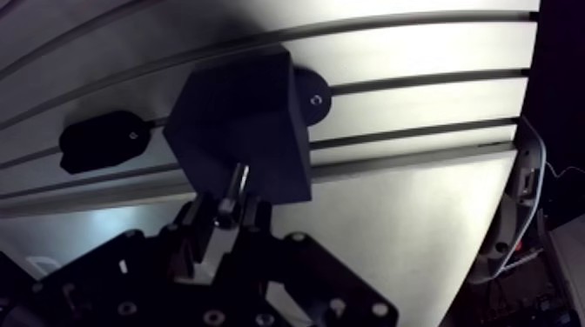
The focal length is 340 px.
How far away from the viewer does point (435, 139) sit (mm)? 268 mm
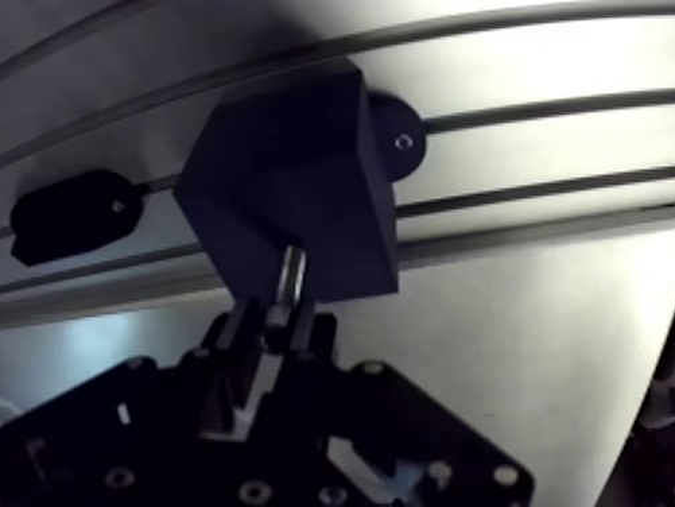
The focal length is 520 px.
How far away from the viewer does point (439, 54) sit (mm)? 217 mm
